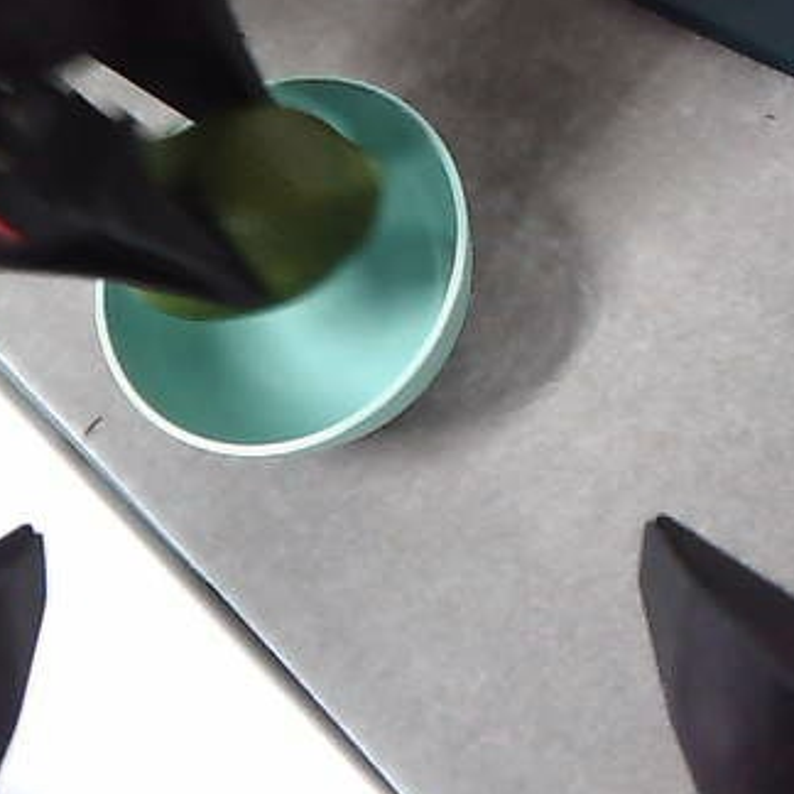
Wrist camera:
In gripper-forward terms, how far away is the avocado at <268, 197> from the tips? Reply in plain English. Projected onto the approach axis, the distance from the fingertips to the avocado at <268, 197> comes to 157 millimetres.
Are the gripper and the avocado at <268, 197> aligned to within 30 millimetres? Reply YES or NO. YES.
